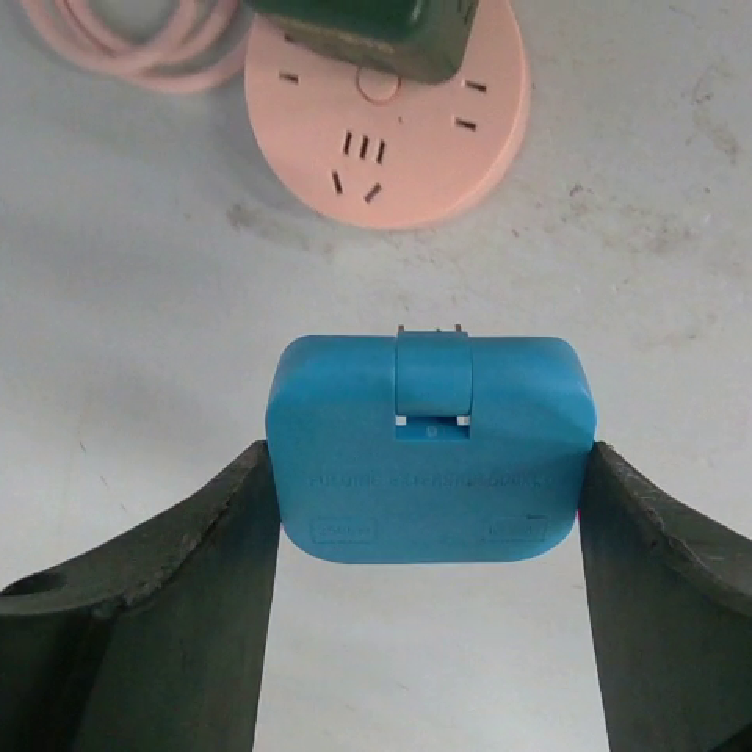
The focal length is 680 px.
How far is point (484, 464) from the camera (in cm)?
13.5
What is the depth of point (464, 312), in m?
0.273
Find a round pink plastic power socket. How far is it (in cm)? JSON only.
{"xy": [400, 133], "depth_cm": 23.5}
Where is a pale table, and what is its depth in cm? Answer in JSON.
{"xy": [16, 312], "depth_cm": 30.9}
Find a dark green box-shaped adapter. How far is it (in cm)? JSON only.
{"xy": [365, 32], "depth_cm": 17.6}
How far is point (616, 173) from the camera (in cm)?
25.2
